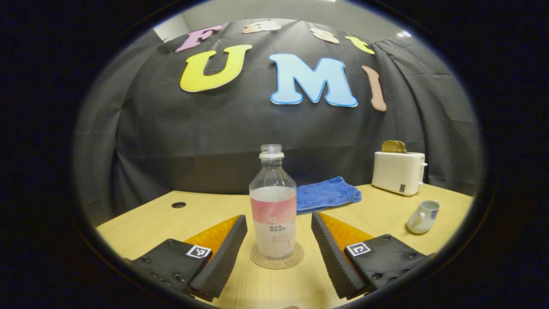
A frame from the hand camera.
Tell which is farther away: the table located at <172, 222> or the bottle located at <273, 206>. Reply in plain English.

Between the table located at <172, 222> and the bottle located at <273, 206>, the one lying at greater depth is the table.

Please tell me the depth of the point at <332, 133> as seen from the camera. Reply in plain English.

Along the camera's viewing axis, the point at <332, 133> is 51.4 cm out.

What's the z-distance of the point at <182, 112> from the camera? Reply in plain English.

The estimated depth of the point at <182, 112> from the camera is 48.5 cm.

depth from camera for the point at <318, 82>
Reply in plain English.

The depth of the point at <318, 82> is 49.5 cm.

When you look at this photo, can you tell me which of the two, the point at <208, 187> or the point at <288, 191>, is positioned farther away from the camera that took it? Reply in plain English.

In terms of distance to the camera, between the point at <208, 187> and the point at <288, 191> the larger belongs to the point at <208, 187>.

For this image, determine the depth of the point at <310, 170>. Reply in plain English.

The camera is separated from the point at <310, 170> by 52.6 cm.

The point at <190, 156> is how far from the camera? Reply in plain English.

The image puts the point at <190, 156> at a depth of 50.2 cm.

